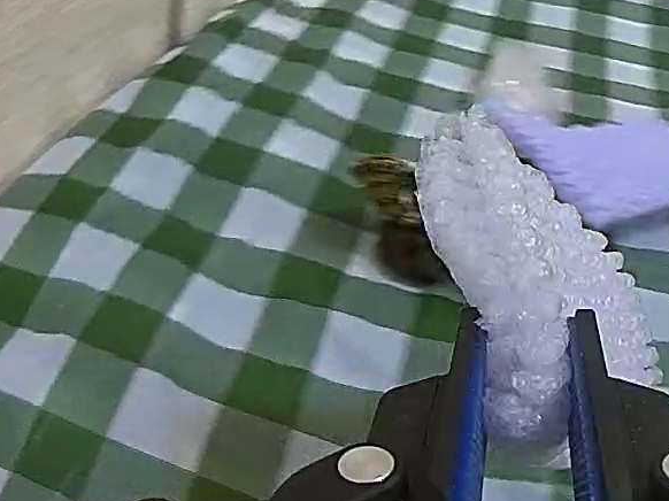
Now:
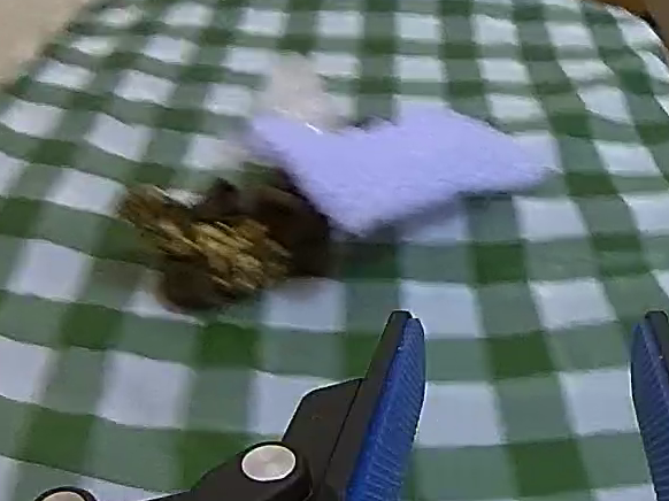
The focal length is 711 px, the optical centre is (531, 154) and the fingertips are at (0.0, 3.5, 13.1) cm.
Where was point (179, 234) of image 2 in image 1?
[412, 205]
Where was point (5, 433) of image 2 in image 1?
[209, 377]
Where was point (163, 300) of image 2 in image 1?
[382, 266]
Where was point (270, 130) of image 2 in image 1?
[499, 115]
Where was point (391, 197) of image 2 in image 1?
[611, 199]
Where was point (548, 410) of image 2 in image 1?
out of view
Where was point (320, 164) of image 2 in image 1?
[546, 157]
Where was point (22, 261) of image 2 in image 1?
[235, 207]
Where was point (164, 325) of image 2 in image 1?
[383, 292]
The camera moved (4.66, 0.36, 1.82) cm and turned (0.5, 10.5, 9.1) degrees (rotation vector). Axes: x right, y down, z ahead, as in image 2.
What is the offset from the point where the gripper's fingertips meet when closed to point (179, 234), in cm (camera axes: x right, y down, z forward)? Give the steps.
Same point in image 1: (412, 205)
Lens distortion: too large to triangulate
Estimated depth ~ 26.7 cm
Right of the camera ~ -14.5 cm
Down from the camera ~ 3.3 cm
From the fingertips = (right, down, depth) - fingertips = (-14.5, 3.3, 26.7) - (0.0, 3.5, 13.1) = (-14.5, -0.2, 13.6) cm
Between the fingers? no
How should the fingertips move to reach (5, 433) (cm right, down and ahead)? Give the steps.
Same point in image 1: (209, 377)
Lens distortion: too large to triangulate
Estimated depth ~ 18.8 cm
Right of the camera ~ -18.9 cm
Down from the camera ~ 10.0 cm
From the fingertips = (right, down, depth) - fingertips = (-18.9, 10.0, 18.8) - (0.0, 3.5, 13.1) = (-18.9, 6.5, 5.7) cm
Between the fingers? no
